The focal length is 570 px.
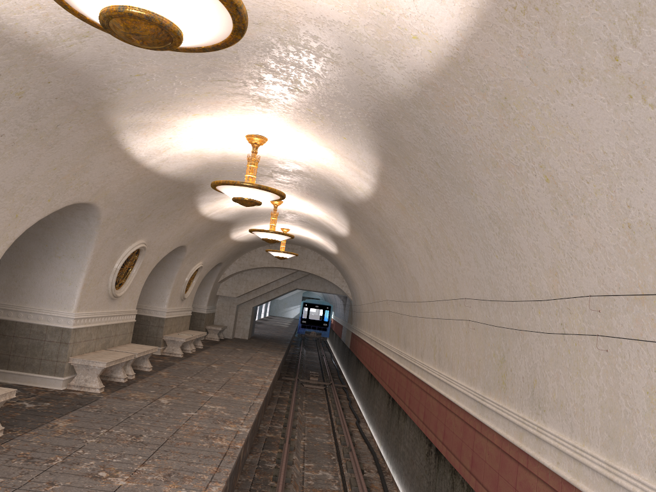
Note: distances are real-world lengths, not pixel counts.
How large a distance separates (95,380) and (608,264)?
329 inches

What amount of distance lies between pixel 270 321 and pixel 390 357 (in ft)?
107

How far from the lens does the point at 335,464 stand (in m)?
11.0

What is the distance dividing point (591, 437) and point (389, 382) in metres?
8.26

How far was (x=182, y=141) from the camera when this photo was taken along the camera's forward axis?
25.1 feet

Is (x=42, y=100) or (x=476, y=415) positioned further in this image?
(x=476, y=415)

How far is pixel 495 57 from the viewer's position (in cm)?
314

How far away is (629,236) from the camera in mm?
2893

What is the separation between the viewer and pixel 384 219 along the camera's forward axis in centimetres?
851

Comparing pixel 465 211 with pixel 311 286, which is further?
pixel 311 286

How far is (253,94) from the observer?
6062 mm

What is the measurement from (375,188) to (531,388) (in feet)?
12.1

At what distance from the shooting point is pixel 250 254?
21.9 metres

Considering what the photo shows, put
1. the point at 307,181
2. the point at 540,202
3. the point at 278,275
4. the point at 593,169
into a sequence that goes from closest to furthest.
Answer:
the point at 593,169
the point at 540,202
the point at 307,181
the point at 278,275

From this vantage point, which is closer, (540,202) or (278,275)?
(540,202)

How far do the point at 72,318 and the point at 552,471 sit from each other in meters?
7.69

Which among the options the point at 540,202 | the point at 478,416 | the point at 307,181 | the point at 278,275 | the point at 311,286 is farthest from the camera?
the point at 311,286

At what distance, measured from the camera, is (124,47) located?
4.88 metres

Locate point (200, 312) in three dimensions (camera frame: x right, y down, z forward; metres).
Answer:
(-4.74, 2.48, 21.08)

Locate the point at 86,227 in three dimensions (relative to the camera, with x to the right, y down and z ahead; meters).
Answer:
(-3.73, -0.28, 8.76)

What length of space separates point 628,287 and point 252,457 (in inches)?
343

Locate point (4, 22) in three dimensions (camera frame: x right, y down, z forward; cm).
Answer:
(-231, -159, 405)

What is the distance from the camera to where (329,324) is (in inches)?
1511
